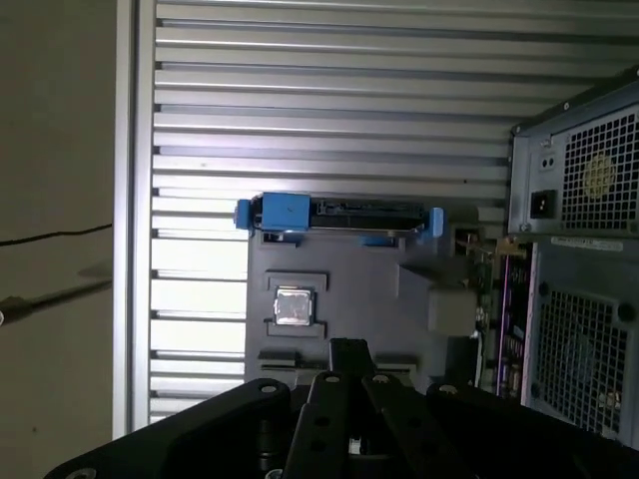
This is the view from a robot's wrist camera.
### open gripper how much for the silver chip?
3.7 centimeters

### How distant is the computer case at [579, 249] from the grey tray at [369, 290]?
17.3 centimeters

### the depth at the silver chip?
36.2 centimeters

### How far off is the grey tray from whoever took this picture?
37.4 centimeters

